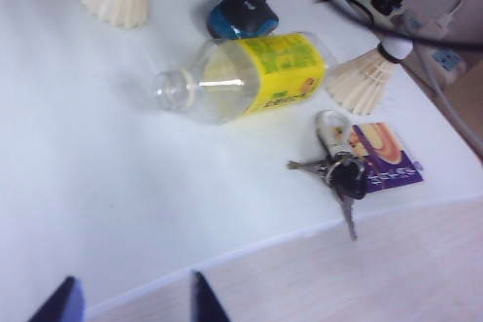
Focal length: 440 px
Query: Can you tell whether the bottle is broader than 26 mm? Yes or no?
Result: yes
